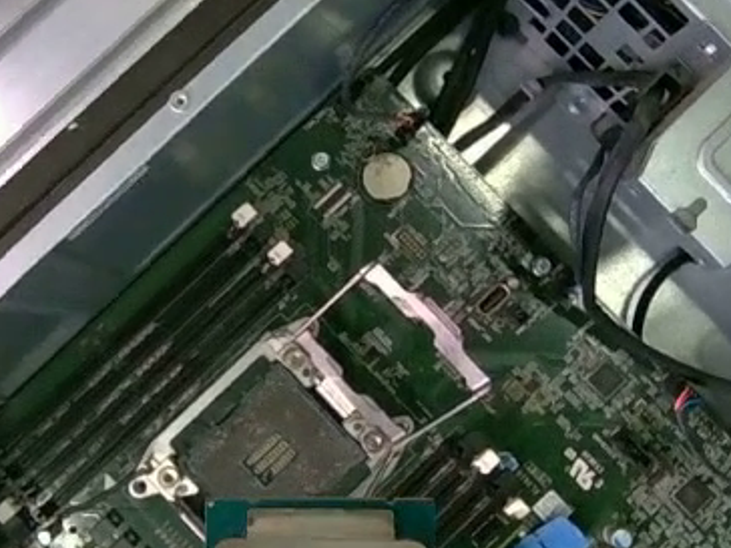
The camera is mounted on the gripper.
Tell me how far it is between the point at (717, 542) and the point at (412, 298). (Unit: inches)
6.3
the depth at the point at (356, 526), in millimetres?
160
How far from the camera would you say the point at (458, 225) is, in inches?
13.3
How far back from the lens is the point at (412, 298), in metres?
0.328
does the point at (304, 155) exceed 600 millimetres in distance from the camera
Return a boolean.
False
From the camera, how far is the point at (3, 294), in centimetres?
17.3
